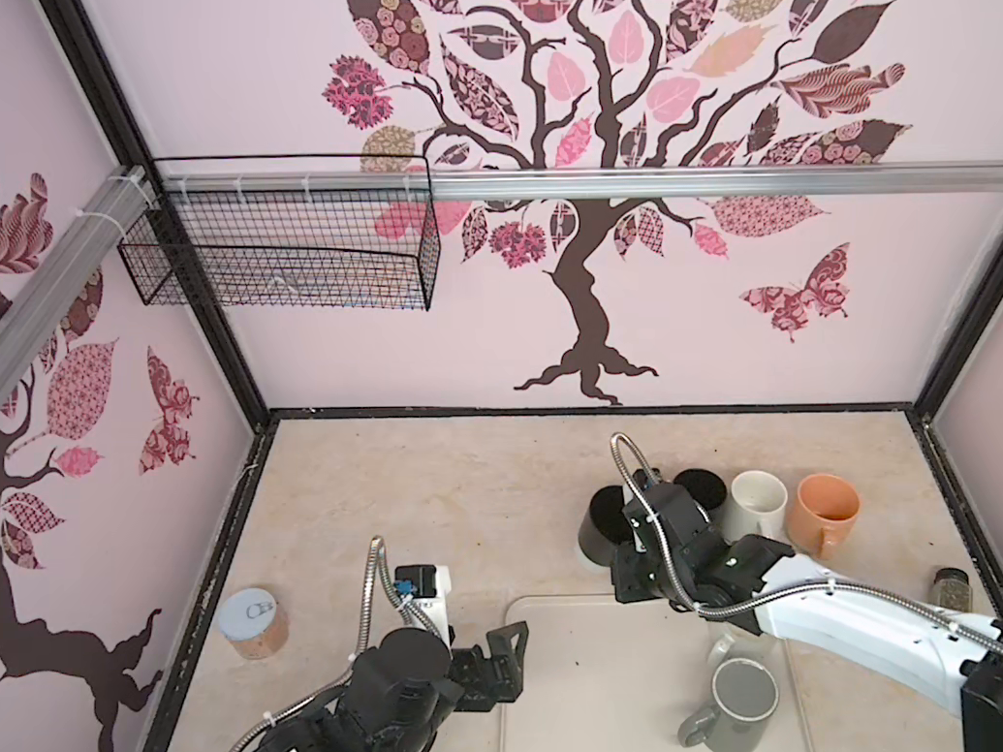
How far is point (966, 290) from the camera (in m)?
1.123
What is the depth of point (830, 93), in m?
0.881
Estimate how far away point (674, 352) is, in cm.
121.5
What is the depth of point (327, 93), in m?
0.867
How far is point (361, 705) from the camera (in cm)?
52.9
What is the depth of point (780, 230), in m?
1.039
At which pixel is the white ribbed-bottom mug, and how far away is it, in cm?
(757, 504), 107.7 cm
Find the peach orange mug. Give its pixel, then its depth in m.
(823, 520), 0.986 m
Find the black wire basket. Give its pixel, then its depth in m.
(204, 229), 0.965 m
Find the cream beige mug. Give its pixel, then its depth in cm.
(743, 658), 81.9 cm
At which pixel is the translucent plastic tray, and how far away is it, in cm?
(611, 681), 92.4 cm
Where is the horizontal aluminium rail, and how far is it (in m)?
(661, 181), 0.954 m
